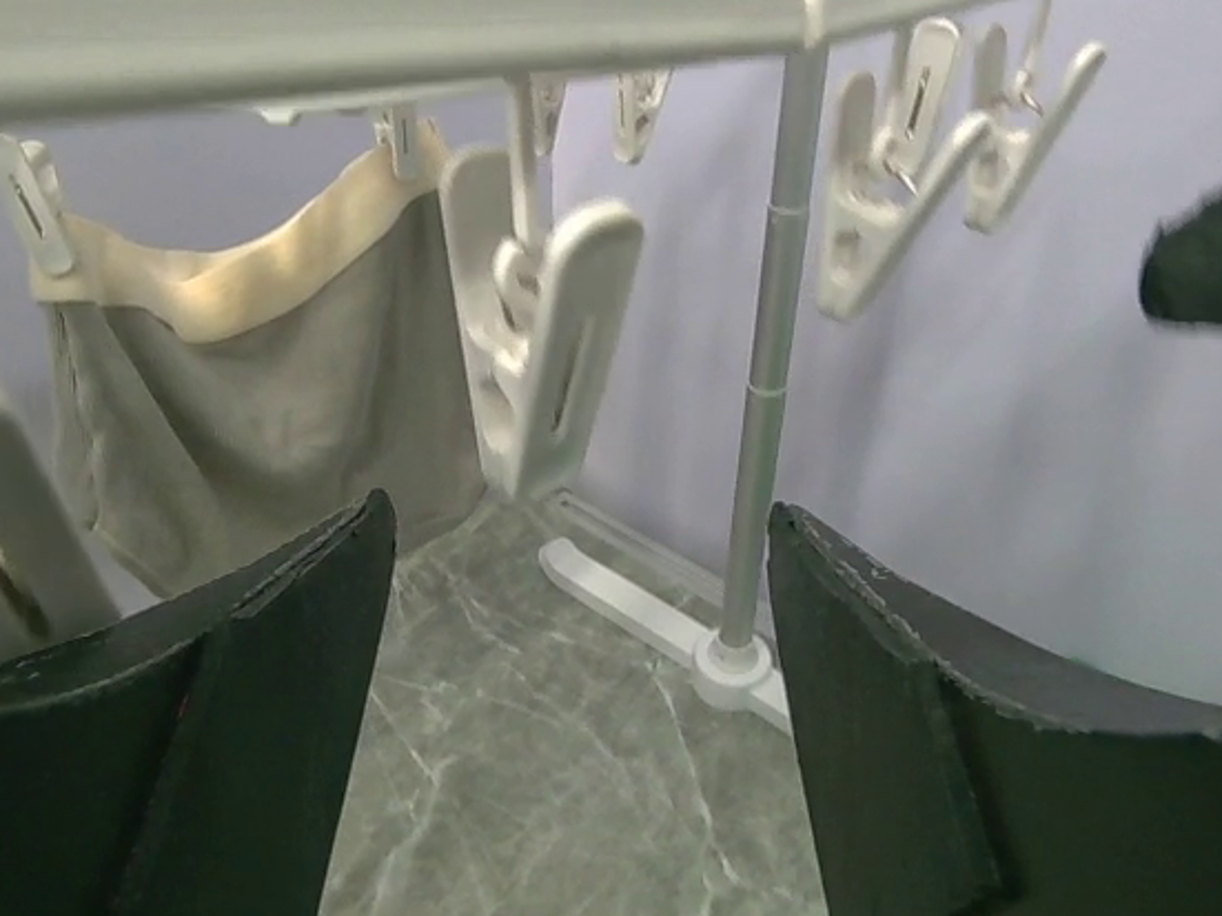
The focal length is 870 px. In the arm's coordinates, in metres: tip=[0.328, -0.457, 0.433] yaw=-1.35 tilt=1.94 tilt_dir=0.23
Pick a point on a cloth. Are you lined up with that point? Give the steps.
Cloth: at (249, 387)
Where the gripper would land if lowered vertically: (579, 519)
Gap right in the picture ≈ -0.175 m
Gap up in the picture ≈ 0.261 m
Picture right, in the arm's axes = (cos(yaw), sin(yaw)) = (cos(-1.35), sin(-1.35)) = (0.219, -0.976)
Picture up, in the arm's axes = (-sin(yaw), cos(yaw)) = (0.976, 0.219)
Move = gap right * picture right + gap up * picture up = -0.175 * (0.219, -0.976) + 0.261 * (0.976, 0.219) = (0.216, 0.228) m
Goal = tip + move = (0.328, -0.457) + (0.216, 0.228) = (0.544, -0.229) m
Length of the move = sqrt(0.216^2 + 0.228^2) = 0.314 m
Lined up (within 0.02 m)? 0.314 >= 0.02, so no
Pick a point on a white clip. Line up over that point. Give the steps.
White clip: at (23, 167)
Where the gripper would land if lowered vertically: (579, 519)
Gap right in the picture ≈ -0.225 m
Gap up in the picture ≈ 0.211 m
Picture right, in the arm's axes = (cos(yaw), sin(yaw)) = (cos(-1.35), sin(-1.35)) = (0.219, -0.976)
Picture up, in the arm's axes = (-sin(yaw), cos(yaw)) = (0.976, 0.219)
Move = gap right * picture right + gap up * picture up = -0.225 * (0.219, -0.976) + 0.211 * (0.976, 0.219) = (0.157, 0.266) m
Goal = tip + move = (0.328, -0.457) + (0.157, 0.266) = (0.485, -0.191) m
Length of the move = sqrt(0.157^2 + 0.266^2) = 0.309 m
Lined up before moving (within 0.02 m)? 0.309 >= 0.02, so no
